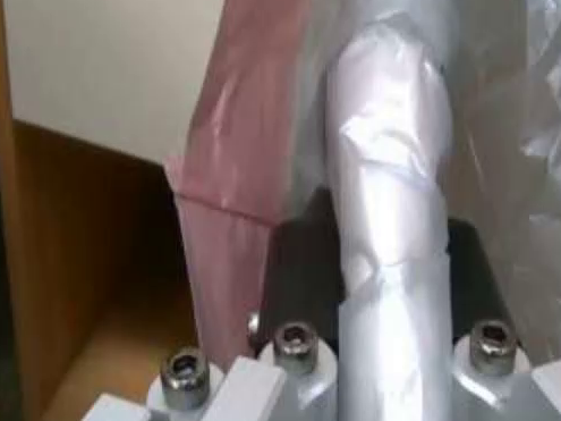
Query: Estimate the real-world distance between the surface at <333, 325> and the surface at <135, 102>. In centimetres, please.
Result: about 24.5 centimetres
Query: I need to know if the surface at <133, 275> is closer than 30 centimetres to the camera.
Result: no
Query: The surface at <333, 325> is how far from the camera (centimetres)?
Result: about 10.4 centimetres
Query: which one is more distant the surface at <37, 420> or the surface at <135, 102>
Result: the surface at <37, 420>
